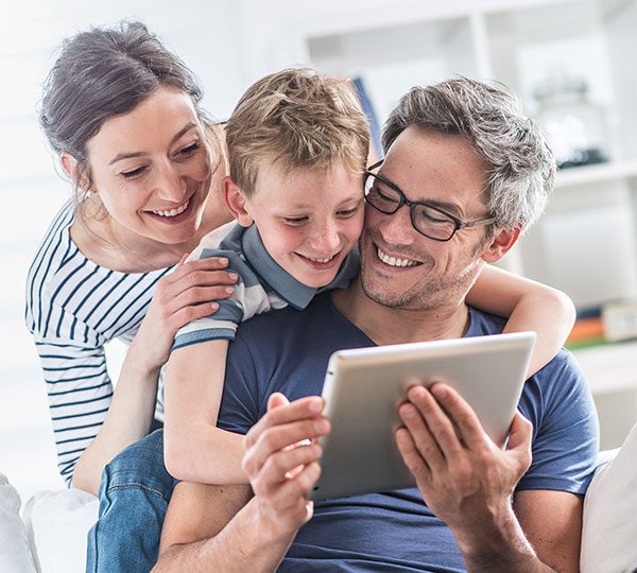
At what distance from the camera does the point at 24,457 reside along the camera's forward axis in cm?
340

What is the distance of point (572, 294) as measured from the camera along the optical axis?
3871mm

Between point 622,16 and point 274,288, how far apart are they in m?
2.39

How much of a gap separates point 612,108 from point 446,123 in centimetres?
229

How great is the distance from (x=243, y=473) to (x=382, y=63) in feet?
8.29

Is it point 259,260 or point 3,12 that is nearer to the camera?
point 259,260

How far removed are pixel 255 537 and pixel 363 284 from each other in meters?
0.51

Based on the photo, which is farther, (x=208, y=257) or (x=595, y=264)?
(x=595, y=264)

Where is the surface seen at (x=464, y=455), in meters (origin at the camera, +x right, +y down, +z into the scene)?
(0.19, 0.22, 1.39)

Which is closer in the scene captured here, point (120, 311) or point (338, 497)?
point (338, 497)

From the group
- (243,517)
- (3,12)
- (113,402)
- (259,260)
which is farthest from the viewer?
(3,12)

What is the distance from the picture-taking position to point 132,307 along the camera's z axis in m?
2.16

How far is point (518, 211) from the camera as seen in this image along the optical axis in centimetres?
181

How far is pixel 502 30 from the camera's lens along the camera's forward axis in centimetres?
375

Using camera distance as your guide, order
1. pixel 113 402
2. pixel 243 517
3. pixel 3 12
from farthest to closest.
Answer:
pixel 3 12 → pixel 113 402 → pixel 243 517

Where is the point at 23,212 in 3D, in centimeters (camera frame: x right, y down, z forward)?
(-95, -24, 339)

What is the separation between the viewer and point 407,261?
5.68ft

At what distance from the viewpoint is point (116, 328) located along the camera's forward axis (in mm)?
2193

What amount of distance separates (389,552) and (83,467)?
73cm

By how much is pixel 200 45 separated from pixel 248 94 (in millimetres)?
1924

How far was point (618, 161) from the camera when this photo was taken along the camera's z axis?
3836mm

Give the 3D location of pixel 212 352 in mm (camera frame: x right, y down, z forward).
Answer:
(-169, 106, 1676)

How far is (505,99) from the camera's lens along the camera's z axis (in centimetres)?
183
